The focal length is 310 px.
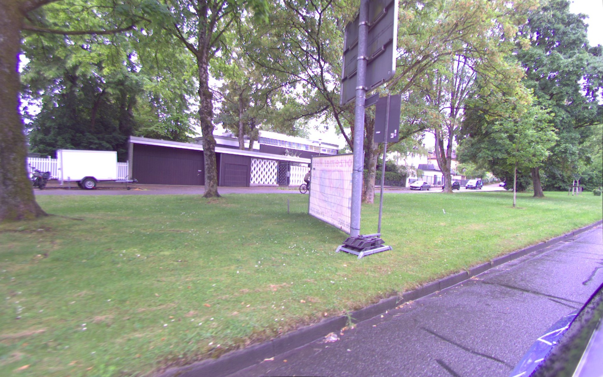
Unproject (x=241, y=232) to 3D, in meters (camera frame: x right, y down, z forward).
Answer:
(-1.23, 0.99, 6.80)

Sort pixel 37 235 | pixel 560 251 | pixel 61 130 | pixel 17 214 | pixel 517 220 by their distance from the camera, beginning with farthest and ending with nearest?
1. pixel 61 130
2. pixel 517 220
3. pixel 560 251
4. pixel 17 214
5. pixel 37 235

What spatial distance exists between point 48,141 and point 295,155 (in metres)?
26.1

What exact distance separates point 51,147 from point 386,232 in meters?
21.7

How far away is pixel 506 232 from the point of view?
852cm

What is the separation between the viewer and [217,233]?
6.50m

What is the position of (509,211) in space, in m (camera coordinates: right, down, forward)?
(9.26, 1.13, 13.60)

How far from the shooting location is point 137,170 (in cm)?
2479

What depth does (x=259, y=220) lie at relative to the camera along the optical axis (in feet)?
27.0

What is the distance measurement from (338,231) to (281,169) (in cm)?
3262

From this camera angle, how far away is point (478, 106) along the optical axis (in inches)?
540

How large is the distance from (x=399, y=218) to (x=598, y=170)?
56178 mm

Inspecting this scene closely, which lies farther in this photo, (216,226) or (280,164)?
(280,164)

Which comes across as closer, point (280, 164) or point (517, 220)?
point (517, 220)

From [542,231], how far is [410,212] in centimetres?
376

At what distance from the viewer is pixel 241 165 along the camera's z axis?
2940 cm

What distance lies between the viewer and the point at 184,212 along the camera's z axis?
27.8ft

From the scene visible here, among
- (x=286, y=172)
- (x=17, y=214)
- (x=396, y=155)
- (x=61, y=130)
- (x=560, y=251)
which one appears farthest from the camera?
(x=396, y=155)

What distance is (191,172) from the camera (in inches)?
1095

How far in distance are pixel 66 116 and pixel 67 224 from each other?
19498 mm

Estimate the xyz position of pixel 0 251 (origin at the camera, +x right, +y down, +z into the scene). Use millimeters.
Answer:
(-4175, 906, 4386)

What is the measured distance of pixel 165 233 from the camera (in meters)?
6.31

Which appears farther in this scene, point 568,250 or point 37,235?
point 568,250
